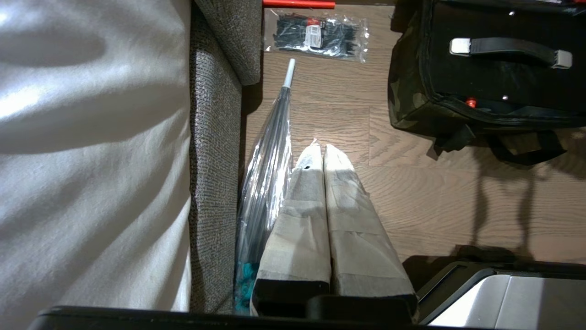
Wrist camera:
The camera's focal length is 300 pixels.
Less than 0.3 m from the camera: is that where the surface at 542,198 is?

Nope.

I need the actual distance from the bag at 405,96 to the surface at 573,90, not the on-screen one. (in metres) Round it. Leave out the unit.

0.26

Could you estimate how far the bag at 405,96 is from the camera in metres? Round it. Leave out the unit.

0.56

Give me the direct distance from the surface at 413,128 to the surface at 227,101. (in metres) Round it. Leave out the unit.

0.40

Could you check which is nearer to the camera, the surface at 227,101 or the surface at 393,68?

surface at 227,101

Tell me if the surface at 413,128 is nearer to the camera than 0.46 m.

Nope.

